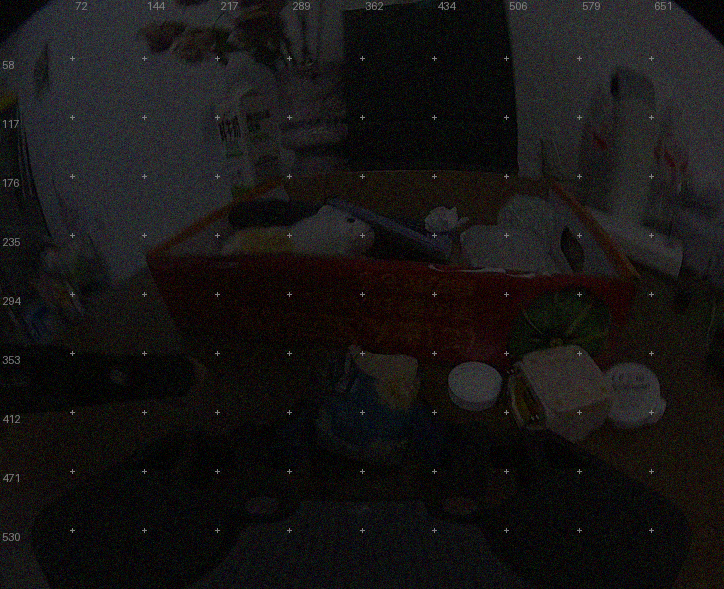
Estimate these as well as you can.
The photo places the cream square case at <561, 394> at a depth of 13 cm.
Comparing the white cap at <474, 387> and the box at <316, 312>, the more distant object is the box.
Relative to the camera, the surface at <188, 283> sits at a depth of 22 cm.
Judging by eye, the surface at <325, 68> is 41 cm from the camera.
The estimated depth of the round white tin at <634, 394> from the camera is 13 cm.
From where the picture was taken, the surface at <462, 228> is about 35 cm away.
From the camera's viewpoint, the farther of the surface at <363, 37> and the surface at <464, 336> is the surface at <363, 37>.
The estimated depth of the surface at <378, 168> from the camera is 47 cm.
